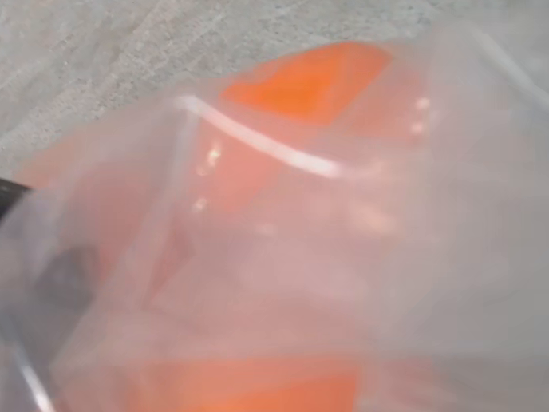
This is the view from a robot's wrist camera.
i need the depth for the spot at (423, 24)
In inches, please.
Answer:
9.2 inches
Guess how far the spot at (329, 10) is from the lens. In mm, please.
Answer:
260 millimetres
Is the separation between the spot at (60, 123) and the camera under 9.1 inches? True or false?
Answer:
False
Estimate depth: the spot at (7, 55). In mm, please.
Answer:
375 millimetres
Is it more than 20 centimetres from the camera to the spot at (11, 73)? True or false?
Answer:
True
